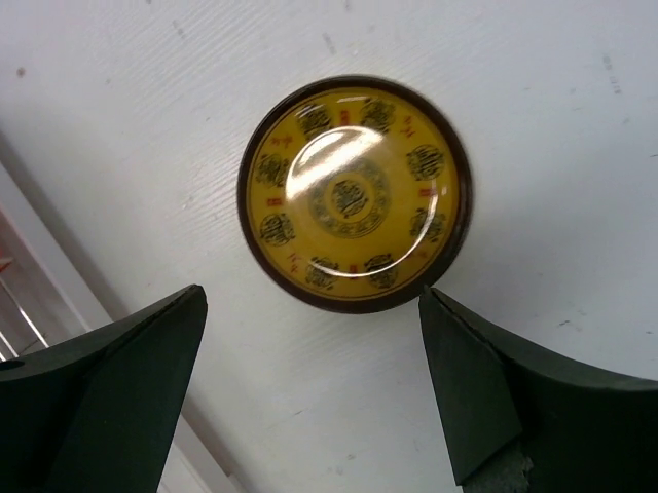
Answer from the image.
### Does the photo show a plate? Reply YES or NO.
YES

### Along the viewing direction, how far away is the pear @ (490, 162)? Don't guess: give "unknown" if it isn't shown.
unknown

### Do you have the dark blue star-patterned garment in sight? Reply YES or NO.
NO

